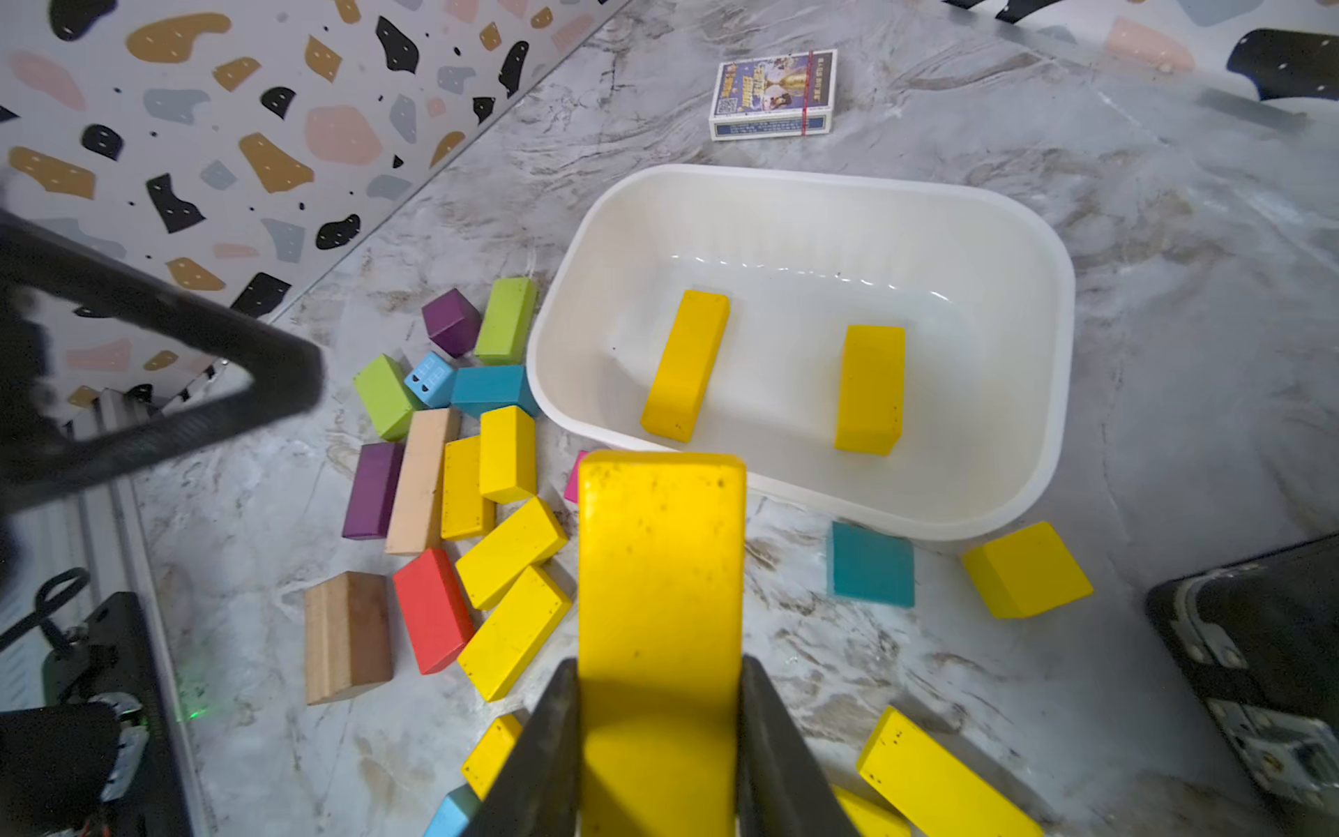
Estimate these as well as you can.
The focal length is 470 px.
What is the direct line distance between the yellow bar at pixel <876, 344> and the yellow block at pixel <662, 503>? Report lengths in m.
0.204

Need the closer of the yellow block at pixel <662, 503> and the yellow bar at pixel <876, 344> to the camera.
yellow block

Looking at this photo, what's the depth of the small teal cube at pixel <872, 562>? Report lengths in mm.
214

